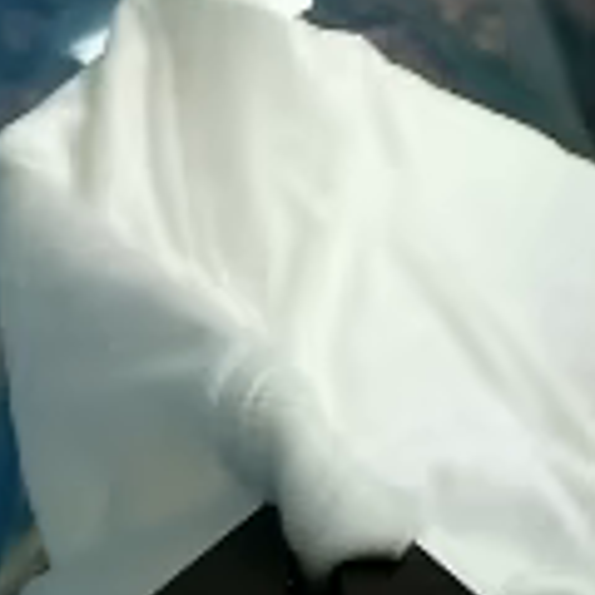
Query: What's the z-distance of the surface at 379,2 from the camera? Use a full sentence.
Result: The surface at 379,2 sits 60.2 centimetres from the camera.
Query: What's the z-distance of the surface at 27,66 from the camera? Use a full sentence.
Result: The surface at 27,66 sits 40.4 centimetres from the camera.
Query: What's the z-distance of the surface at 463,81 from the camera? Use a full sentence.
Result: The surface at 463,81 sits 65.1 centimetres from the camera.
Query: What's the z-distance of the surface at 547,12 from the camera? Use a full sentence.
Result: The surface at 547,12 sits 75.8 centimetres from the camera.
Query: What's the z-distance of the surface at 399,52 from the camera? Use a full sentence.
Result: The surface at 399,52 sits 60.5 centimetres from the camera.
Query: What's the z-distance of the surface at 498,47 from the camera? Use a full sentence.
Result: The surface at 498,47 sits 69.2 centimetres from the camera.
